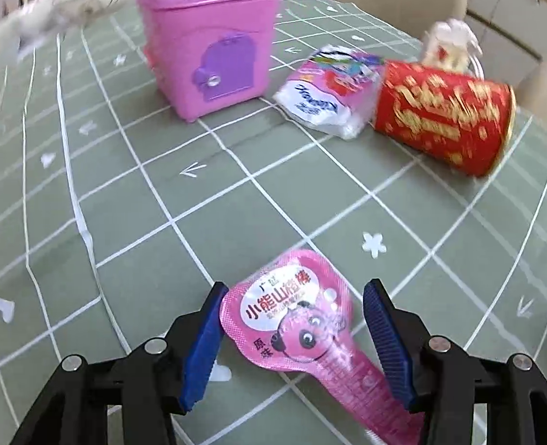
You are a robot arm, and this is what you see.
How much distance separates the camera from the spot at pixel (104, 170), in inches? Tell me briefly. The camera is separated from the spot at pixel (104, 170) by 6.4 in.
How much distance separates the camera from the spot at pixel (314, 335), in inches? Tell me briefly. The camera is separated from the spot at pixel (314, 335) by 3.9 in.
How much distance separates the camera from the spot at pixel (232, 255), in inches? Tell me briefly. The camera is separated from the spot at pixel (232, 255) by 5.5 in.
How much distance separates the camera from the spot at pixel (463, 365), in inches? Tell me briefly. The camera is separated from the spot at pixel (463, 365) by 2.4 in.
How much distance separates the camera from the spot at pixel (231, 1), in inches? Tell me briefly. The camera is separated from the spot at pixel (231, 1) by 4.9 in.
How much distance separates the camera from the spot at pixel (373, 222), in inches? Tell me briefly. The camera is separated from the spot at pixel (373, 222) by 6.0 in.
